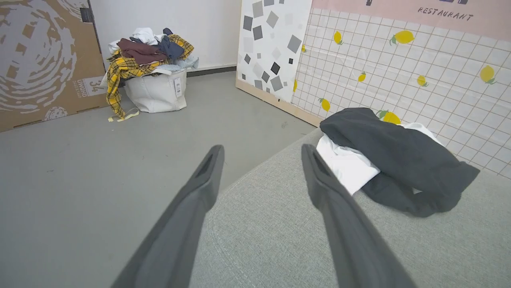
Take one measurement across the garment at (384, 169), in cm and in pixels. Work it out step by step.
Real size ≈ 12.1 cm
Endpoints: (368, 195), (411, 129)
Size in pixels = √((411 − 368)² + (195 − 129)²) = 79 px
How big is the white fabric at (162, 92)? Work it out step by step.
Real size ≈ 33.6 cm
Endpoints: (129, 97), (185, 89)
Size in pixels = √((185 − 129)² + (97 − 89)²) = 57 px
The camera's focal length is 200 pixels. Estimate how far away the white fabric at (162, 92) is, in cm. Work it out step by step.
Depth = focal length × real size ÷ size in pixels = 200 × 33.6 ÷ 57 = 117.9 cm
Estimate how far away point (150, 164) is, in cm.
87.2
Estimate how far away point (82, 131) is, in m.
1.035
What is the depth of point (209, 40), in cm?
172.8
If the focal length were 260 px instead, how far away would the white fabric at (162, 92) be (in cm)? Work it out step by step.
Depth = focal length × real size ÷ size in pixels = 260 × 33.6 ÷ 57 = 153.3 cm
